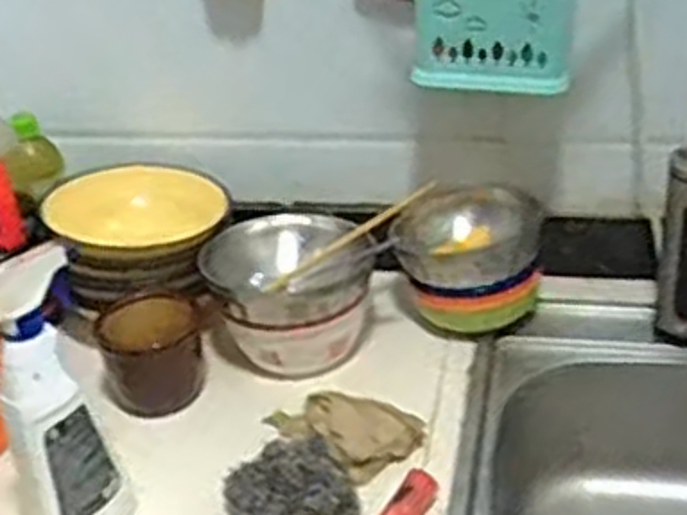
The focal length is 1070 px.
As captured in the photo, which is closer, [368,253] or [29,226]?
[368,253]

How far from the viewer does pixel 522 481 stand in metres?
1.117

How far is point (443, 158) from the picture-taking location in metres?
1.185

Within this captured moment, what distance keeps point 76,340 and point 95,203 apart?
0.506 feet

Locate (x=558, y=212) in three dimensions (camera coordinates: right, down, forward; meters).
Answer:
(0.238, -0.049, 1.179)

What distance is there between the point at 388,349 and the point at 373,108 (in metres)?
0.266

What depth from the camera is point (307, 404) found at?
40.06 inches

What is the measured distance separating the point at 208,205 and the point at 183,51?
0.172 metres

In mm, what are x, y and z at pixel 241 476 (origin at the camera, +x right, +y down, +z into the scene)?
(-86, 185, 933)

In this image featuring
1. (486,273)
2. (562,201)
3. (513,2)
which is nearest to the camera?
(513,2)

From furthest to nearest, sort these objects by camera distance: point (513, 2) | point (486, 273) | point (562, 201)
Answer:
point (562, 201), point (486, 273), point (513, 2)

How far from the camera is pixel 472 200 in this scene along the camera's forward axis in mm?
1140

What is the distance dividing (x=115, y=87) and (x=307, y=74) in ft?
0.738

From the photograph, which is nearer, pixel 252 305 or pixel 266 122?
pixel 252 305

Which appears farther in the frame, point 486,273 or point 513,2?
point 486,273

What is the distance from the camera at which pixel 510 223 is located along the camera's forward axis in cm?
110.7

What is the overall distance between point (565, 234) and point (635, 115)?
15.8 cm

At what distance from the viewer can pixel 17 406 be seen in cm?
83.7

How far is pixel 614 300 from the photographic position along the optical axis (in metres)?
1.149

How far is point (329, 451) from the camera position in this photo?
0.965 meters

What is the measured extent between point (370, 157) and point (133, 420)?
38.5 centimetres

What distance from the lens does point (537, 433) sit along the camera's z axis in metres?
1.112

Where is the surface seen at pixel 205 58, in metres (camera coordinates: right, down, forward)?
(-0.151, -0.218, 1.164)
